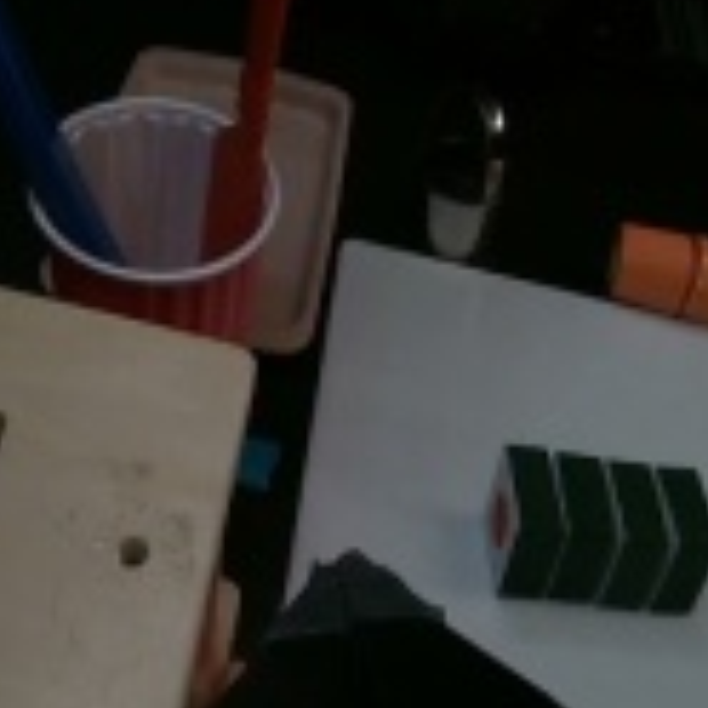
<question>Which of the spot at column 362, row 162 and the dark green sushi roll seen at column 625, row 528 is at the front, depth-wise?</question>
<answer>The dark green sushi roll seen at column 625, row 528</answer>
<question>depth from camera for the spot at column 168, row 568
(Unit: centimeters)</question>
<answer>22.3 cm</answer>
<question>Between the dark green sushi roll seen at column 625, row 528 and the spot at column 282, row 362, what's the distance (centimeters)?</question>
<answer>17.6 cm</answer>
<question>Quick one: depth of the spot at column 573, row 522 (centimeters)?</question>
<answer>34.3 cm</answer>
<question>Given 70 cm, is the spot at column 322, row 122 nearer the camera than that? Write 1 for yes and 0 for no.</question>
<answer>1</answer>
